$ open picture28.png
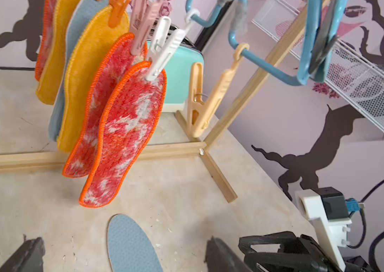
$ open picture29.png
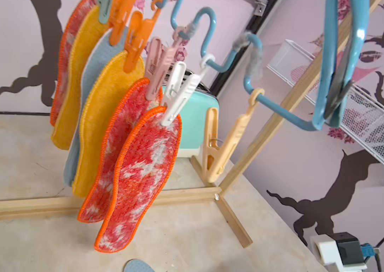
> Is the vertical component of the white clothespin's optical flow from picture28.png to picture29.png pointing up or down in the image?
down
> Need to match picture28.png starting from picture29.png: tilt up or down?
down
